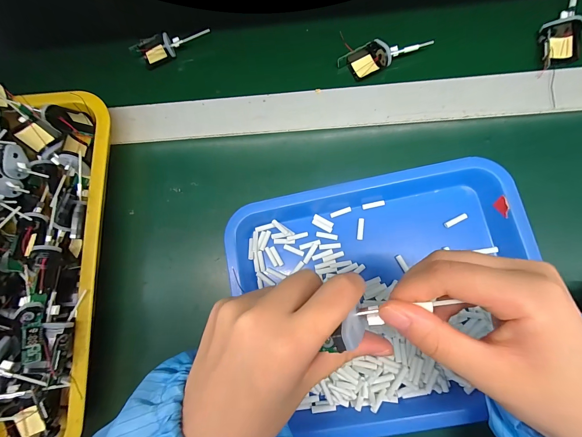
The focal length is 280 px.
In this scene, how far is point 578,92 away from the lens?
0.294 m

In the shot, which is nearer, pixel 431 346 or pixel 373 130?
pixel 431 346

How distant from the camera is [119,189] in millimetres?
331

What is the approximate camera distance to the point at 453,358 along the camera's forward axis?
0.128m

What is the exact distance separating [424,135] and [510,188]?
0.098m

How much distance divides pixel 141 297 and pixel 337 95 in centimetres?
31.6

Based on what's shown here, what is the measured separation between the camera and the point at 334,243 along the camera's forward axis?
0.943 ft

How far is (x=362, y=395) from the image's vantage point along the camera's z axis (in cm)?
25.4

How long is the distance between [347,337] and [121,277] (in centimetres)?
28.3

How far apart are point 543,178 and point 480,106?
9.8 centimetres

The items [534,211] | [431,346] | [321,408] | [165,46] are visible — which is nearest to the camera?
[431,346]

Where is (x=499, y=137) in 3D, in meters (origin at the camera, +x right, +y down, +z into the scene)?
(0.224, -0.087, 0.296)

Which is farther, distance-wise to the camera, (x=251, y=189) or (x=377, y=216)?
(x=251, y=189)

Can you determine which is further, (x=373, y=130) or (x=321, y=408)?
(x=373, y=130)

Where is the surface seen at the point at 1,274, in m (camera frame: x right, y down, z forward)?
(-0.308, 0.060, 0.294)

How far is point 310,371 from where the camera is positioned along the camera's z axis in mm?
145

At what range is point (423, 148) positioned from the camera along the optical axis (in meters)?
0.311

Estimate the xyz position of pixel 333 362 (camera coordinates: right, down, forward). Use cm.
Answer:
(2.3, 7.7, 14.9)

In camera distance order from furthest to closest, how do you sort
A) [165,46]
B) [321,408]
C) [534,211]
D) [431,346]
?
[165,46] → [534,211] → [321,408] → [431,346]

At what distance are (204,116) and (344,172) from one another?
0.591ft

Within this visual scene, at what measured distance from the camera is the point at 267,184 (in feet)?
1.055

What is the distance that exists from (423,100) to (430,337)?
27.1cm

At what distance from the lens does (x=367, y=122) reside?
1.023 feet
